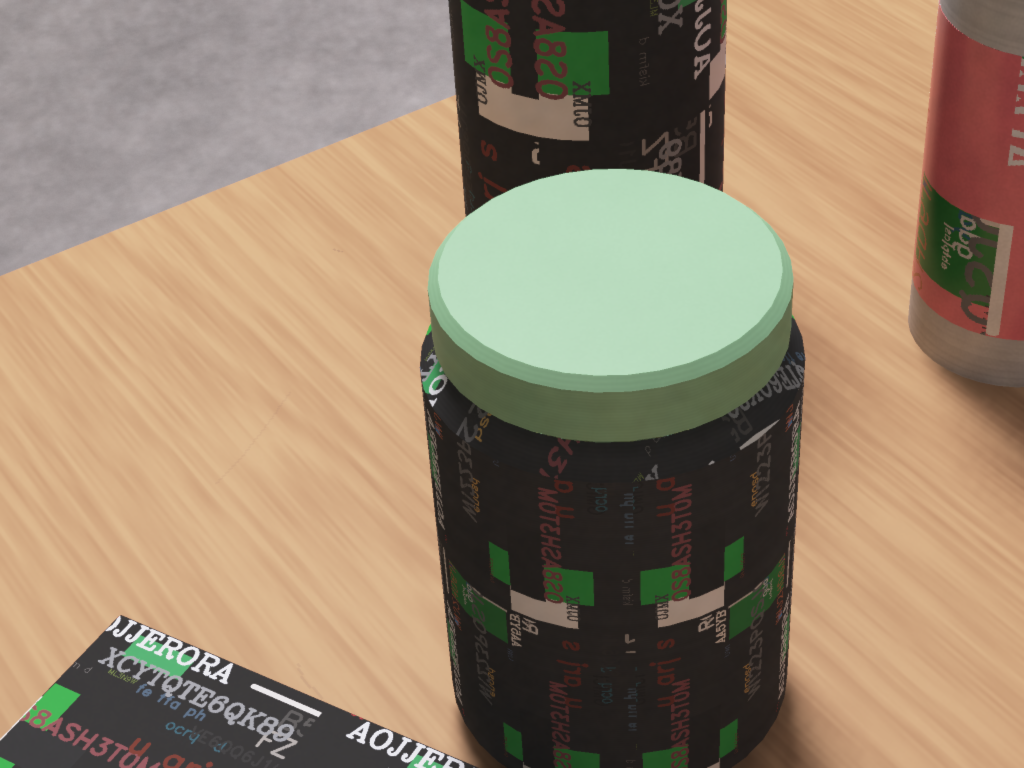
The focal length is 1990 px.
Q1. closer one? the jar located at <615, 470> / the spot at pixel <1019, 744>
A1. jar located at <615, 470>

Q2. what depth is the spot at pixel <719, 524> at
(Unit: millimetres) Digits only.
A2. 355

Q3. I need to know: is the spot at pixel <127, 731> over 980 millimetres from the camera?
A3. Nope.

